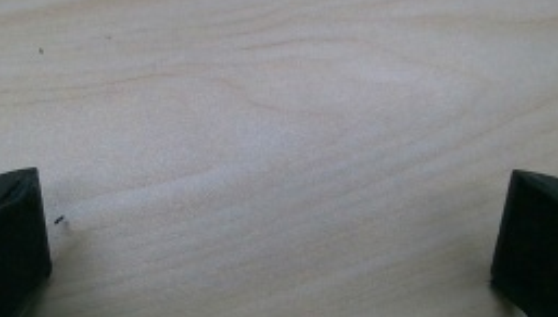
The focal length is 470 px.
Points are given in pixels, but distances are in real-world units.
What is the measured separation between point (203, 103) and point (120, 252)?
0.135 feet

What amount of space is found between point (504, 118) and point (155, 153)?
0.277 feet

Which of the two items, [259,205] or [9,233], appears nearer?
[9,233]

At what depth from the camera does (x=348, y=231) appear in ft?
0.339

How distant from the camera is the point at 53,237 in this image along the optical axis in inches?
3.79

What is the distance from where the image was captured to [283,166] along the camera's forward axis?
0.358ft

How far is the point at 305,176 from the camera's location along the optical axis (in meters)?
0.108

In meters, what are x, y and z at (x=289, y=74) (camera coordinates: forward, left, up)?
(0.121, -0.002, 0.021)

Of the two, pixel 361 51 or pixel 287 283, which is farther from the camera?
pixel 361 51

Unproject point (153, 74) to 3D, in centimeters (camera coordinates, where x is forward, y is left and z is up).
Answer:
(11.7, 3.2, 2.1)

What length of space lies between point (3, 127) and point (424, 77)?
4.14 inches

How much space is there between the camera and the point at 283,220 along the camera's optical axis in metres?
0.103

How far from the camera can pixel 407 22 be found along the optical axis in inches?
5.19

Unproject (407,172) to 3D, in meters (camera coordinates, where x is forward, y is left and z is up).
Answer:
(0.111, -0.029, -0.003)

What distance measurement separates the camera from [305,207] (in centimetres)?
10.5

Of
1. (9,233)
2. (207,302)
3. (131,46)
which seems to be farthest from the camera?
(131,46)

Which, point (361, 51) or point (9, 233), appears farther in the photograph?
point (361, 51)

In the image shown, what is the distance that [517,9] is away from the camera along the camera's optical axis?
137 millimetres

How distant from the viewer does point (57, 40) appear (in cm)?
12.0

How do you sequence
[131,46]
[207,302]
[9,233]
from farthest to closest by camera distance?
[131,46] → [207,302] → [9,233]

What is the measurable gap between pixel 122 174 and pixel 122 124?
0.044ft

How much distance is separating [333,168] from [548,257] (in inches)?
1.83

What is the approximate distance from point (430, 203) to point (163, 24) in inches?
3.19
